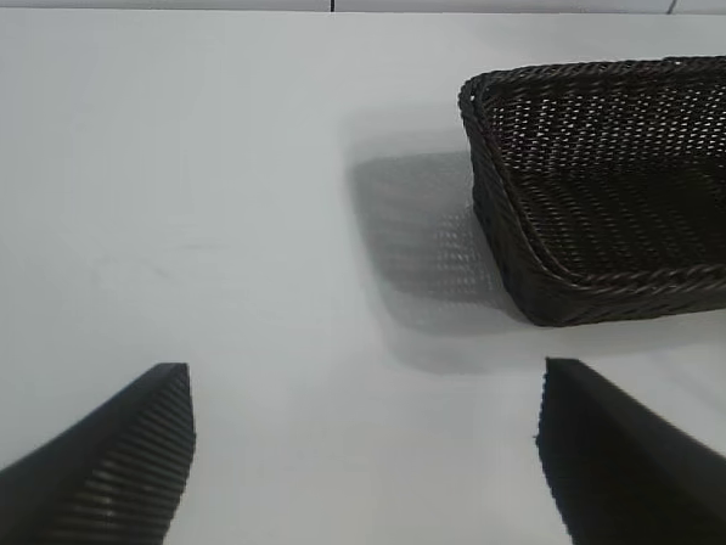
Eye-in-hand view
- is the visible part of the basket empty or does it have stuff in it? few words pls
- Looks empty
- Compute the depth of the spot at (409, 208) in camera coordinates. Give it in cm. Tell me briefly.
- Estimated at 49.6 centimetres.
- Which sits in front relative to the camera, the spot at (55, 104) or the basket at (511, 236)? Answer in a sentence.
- I'd say the basket at (511, 236).
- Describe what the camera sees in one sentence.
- A dark woven basket sits on a plain white surface at the right, with the two dark ridged gripper fingers showing in the bottom corners.
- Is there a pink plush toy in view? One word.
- No
